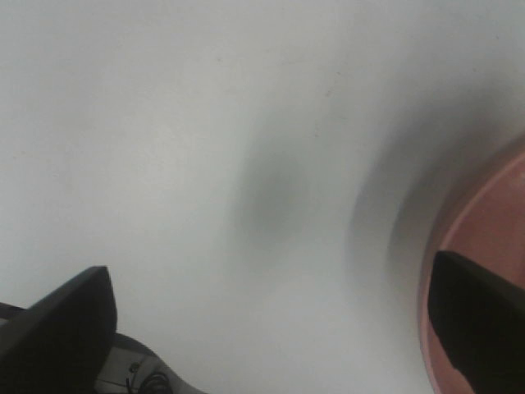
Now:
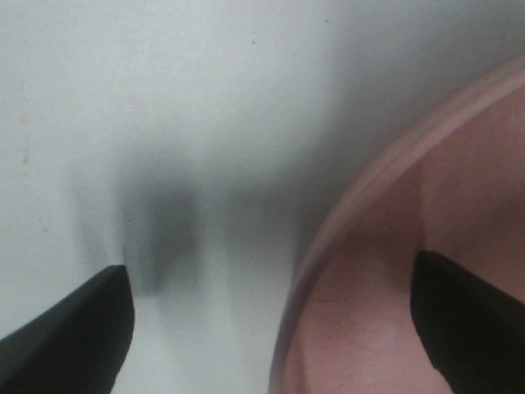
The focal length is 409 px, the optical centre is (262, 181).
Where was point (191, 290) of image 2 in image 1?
[380, 200]
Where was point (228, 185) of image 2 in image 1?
[426, 143]
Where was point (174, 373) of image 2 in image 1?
[348, 252]
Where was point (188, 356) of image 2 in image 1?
[361, 244]
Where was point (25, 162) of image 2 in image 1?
[325, 97]
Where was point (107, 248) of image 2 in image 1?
[345, 159]
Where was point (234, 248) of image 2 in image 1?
[415, 182]
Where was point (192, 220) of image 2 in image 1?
[398, 157]
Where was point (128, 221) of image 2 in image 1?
[363, 147]
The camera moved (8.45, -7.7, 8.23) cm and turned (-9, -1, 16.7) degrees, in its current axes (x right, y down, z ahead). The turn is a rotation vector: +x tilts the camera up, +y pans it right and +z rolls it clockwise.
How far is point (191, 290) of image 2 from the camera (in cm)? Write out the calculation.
Match in image 1: (380, 200)
Lens distortion: small
Without the rotation = (380, 200) rotated by (9, 1, -16.7) degrees = (380, 100)
Disparity in y = 100 - 290 = -190 px
Pixels from centre = 100 - 181 = -81 px
Depth = (focal length · move down - pixels from centre · move ahead) / disparity = (409 · (-7.7) - (-81) · 8.23) / (-190) = (-3149.3 - (-666.63)) / (-190) = -2482.67 / (-190) = 13.1 cm
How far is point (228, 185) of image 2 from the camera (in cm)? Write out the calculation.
Match in image 1: (426, 143)
Lens distortion: small
Without the rotation = (426, 143) rotated by (9, 1, -16.7) degrees = (412, 28)
Disparity in x = 412 - 228 = 184 px
Pixels from centre = 412 - 262 = 150 px
Depth = (focal length · move right - pixels from centre · move ahead) / disparity = (409 · 8.45 - 150 · 8.23) / 184 = (3456.05 - 1234.5) / 184 = 2221.55 / 184 = 12.1 cm
